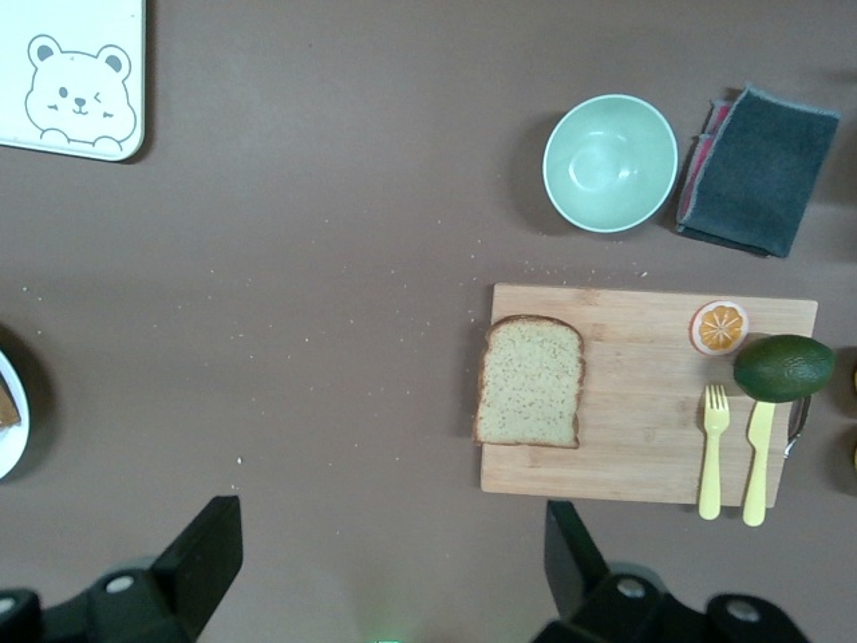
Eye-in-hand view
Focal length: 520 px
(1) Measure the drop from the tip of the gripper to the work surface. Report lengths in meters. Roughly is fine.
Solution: The tips are 0.40 metres up.
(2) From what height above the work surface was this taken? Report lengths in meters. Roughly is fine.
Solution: It's 0.54 metres up.
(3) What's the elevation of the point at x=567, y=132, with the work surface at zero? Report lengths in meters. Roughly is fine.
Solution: Its height is 0.03 metres.
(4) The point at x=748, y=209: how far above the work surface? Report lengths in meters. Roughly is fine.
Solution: It's 0.02 metres up.
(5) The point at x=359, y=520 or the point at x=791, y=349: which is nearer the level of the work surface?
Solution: It's the point at x=359, y=520.
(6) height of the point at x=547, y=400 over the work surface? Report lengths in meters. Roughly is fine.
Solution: It's 0.03 metres up.
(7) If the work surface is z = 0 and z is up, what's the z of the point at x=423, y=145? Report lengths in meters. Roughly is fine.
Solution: Its height is 0.00 metres.
